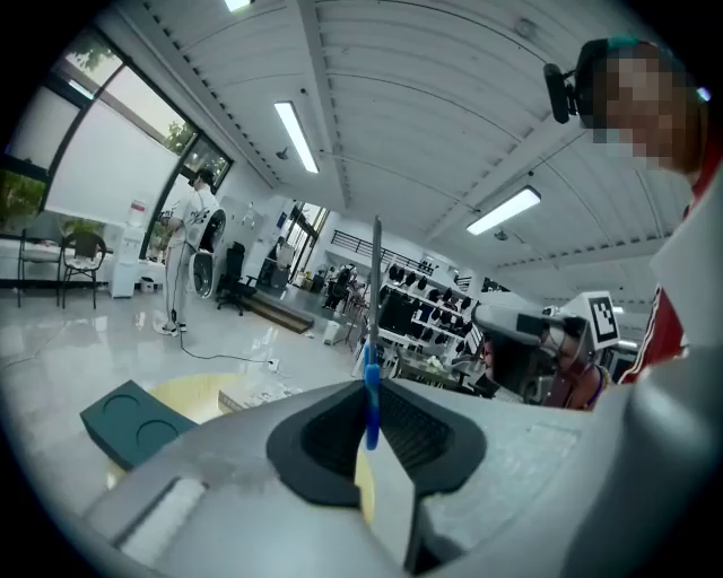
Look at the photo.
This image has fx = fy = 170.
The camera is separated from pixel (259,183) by 2.96 metres.
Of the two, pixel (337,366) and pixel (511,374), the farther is pixel (337,366).
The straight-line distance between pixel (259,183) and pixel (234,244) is 1.59 metres.
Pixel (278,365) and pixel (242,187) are 3.38 metres apart.
